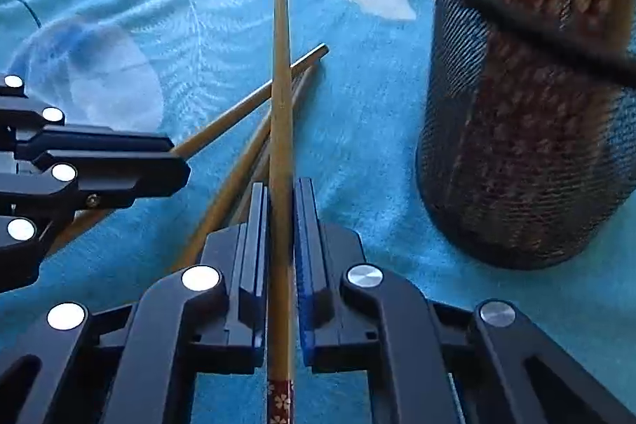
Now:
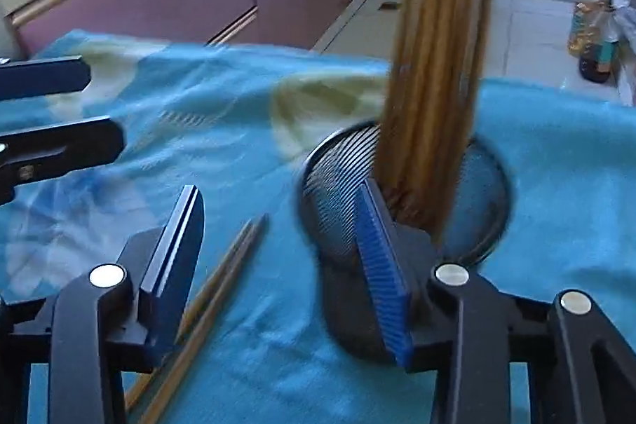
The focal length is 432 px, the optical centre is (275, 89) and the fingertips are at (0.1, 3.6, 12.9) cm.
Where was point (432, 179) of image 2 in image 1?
out of view
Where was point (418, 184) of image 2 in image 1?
out of view
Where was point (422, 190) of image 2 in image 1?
out of view
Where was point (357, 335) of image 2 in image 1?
[476, 229]
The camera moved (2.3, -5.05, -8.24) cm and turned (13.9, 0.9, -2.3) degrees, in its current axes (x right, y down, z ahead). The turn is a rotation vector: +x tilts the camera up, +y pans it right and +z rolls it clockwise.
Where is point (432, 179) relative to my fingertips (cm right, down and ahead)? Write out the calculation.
Same point in image 1: out of view, so can't triangulate
Estimated depth: about 17.6 cm
Right of the camera: about 6.8 cm
Down from the camera: about 3.9 cm
Offset = (right, down, depth) - fingertips = (6.8, 3.9, 17.6) - (0.1, 3.6, 12.9) = (6.7, 0.3, 4.7) cm
Between the fingers? no
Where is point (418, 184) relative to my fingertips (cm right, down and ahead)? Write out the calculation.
Same point in image 1: out of view, so can't triangulate
Estimated depth: about 17.7 cm
Right of the camera: about 6.2 cm
Down from the camera: about 4.1 cm
Offset = (right, down, depth) - fingertips = (6.2, 4.1, 17.7) - (0.1, 3.6, 12.9) = (6.1, 0.5, 4.8) cm
Between the fingers? no
